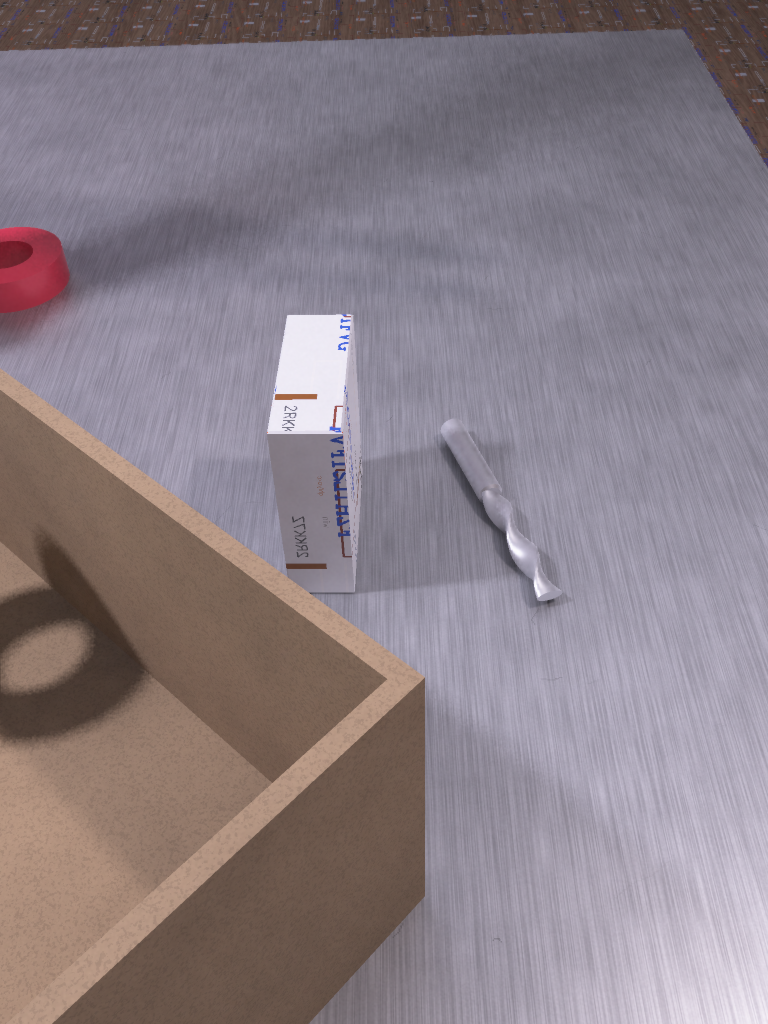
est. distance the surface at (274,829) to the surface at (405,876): 9.6cm
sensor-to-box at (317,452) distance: 36.2cm
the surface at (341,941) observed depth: 28.5cm
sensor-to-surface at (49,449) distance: 32.4cm
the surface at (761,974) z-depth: 30.4cm
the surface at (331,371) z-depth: 38.0cm
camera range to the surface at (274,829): 21.8cm
